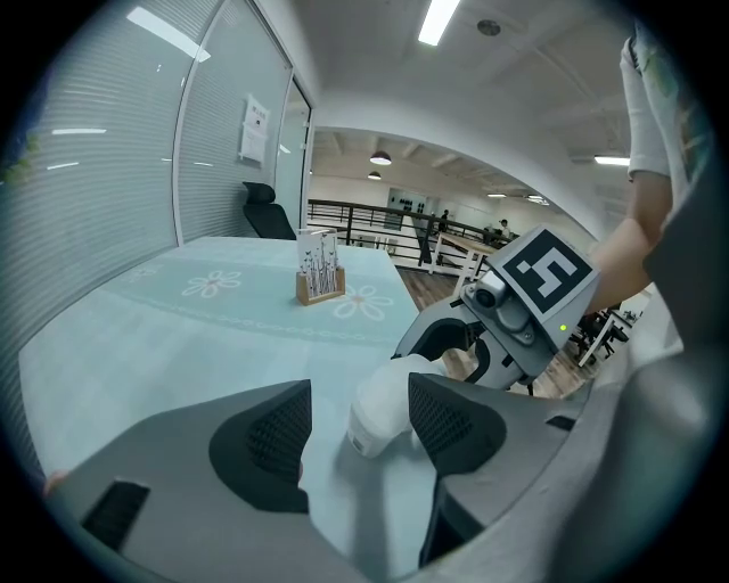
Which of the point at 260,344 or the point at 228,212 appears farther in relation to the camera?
the point at 228,212

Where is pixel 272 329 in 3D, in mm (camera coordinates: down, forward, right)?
(62, 258, -149)

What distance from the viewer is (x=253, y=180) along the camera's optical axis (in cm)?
108.3

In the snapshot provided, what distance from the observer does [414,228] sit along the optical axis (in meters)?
3.091

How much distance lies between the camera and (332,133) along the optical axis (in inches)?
97.83

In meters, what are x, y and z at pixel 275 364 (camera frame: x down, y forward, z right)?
(0.096, 0.201, -0.117)

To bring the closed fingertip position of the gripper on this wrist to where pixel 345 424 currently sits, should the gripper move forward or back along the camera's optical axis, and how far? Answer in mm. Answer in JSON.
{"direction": "forward", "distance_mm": 41}

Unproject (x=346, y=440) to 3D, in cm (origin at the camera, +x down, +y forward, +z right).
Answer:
(14.4, 13.6, -1.7)

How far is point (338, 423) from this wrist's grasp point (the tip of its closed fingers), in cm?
9.8

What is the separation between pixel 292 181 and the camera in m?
1.880

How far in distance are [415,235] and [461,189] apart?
220.1 cm

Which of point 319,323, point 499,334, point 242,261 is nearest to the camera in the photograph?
point 499,334

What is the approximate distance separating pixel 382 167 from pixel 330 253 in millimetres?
4124

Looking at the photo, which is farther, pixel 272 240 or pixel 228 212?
pixel 228 212

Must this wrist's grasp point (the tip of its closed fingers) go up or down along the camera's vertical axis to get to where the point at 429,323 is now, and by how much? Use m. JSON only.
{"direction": "up", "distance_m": 0.021}

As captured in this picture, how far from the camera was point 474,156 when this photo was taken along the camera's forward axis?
2.133 metres

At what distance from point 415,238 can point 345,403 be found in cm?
335.3

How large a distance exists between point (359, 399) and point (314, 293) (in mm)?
263

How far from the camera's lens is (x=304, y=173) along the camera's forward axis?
219.8 cm

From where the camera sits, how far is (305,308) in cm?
32.4

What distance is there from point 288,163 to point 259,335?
221.4 cm

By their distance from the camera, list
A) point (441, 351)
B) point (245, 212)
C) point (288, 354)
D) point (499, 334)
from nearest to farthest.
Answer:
point (499, 334), point (441, 351), point (288, 354), point (245, 212)

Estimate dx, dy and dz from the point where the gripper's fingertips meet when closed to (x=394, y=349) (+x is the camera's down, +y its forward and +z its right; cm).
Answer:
(3.6, 14.8, 3.9)

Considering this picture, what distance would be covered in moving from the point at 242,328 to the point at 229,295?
0.129m

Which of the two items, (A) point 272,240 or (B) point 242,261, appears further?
(A) point 272,240

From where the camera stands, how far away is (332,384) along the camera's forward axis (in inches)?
7.56

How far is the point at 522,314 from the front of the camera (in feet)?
0.346
